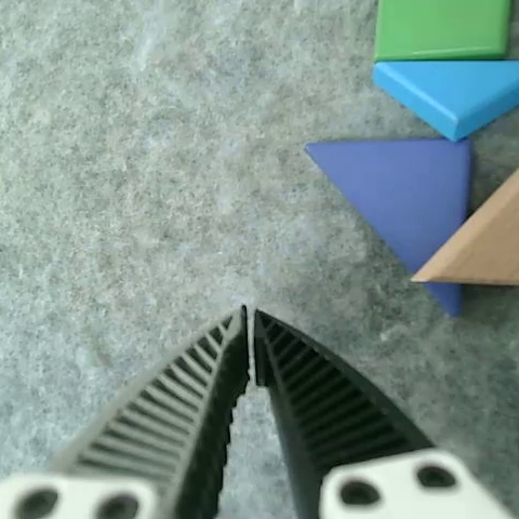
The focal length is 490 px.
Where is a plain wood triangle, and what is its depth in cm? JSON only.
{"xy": [496, 240], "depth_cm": 11.4}
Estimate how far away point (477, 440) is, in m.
0.124
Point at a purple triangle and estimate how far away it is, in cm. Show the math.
Position in the image: (404, 195)
Endpoints: (358, 210), (440, 139)
Apparent size = sqrt((440 - 358)^2 + (210 - 139)^2) = 108 px
Physical size ≈ 2.7 cm
Distance from the camera = focal length * physical size / apparent size = 490 * 2.7 / 108 = 12.2 cm
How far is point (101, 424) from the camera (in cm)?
8.8
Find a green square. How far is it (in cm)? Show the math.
Position in the image: (442, 27)
Endpoints: (375, 30), (508, 30)
Apparent size = 508 - 375 = 133 px
Physical size ≈ 3.2 cm
Distance from the camera = focal length * physical size / apparent size = 490 * 3.2 / 133 = 11.8 cm
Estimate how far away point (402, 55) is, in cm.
12.7
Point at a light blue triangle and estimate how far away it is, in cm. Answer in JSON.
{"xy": [464, 89], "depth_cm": 12.1}
